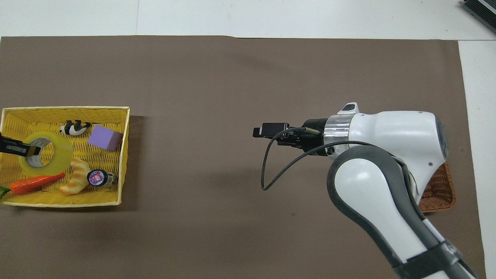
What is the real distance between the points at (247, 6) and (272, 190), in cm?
66.0
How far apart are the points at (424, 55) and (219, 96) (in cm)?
72.9
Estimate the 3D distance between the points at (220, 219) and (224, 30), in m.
0.642
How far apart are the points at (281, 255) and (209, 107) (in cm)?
53.0
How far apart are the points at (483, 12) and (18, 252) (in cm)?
172.2
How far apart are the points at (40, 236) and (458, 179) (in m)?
1.339
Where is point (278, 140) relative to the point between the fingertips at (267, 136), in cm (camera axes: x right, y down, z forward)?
1.8, 0.8, -7.5
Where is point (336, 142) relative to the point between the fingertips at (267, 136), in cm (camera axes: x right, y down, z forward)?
11.0, 1.1, -16.4
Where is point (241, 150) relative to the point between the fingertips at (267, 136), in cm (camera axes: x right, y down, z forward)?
-6.8, 4.1, 24.0
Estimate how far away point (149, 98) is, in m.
0.893
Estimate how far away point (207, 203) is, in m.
0.852
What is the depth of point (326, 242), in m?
0.843
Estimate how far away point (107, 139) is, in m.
0.796
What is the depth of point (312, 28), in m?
0.941
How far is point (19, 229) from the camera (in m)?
0.824
